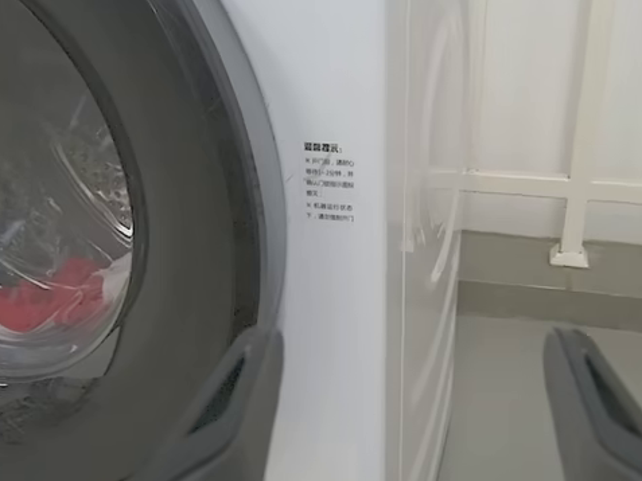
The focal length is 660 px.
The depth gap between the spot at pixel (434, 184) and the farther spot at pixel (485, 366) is 18.8 inches.
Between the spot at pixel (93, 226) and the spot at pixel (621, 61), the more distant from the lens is the spot at pixel (621, 61).
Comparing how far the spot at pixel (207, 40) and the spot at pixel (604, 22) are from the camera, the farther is the spot at pixel (604, 22).
